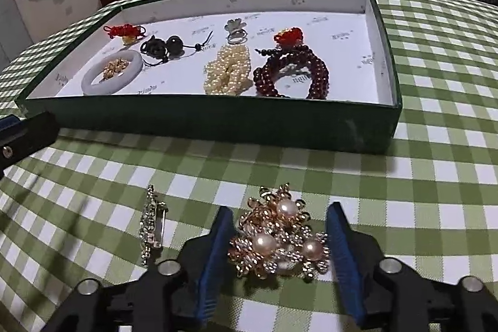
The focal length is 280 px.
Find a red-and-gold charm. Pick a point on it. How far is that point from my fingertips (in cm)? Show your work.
Where the fingertips would meet: pixel (279, 222), depth ≈ 12.9 cm
Red-and-gold charm: pixel (288, 37), depth ≈ 23.2 cm
Ahead = object depth - fingertip depth = 23.2 - 12.9 = 10.3 cm
Right of the fingertips ≈ 0.9 cm
Down from the fingertips ≈ -12.9 cm
Distance = √(ahead² + right² + down²) = √(10.3² + 0.9² + (-12.9)²) = 16.5 cm
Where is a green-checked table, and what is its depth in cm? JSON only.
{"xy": [495, 197], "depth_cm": 12.1}
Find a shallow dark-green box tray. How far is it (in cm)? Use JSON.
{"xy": [213, 123], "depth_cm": 15.7}
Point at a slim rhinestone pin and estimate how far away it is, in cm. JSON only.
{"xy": [150, 223], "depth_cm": 12.8}
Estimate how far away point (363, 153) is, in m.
0.153
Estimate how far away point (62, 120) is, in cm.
19.0
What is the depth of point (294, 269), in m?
0.111
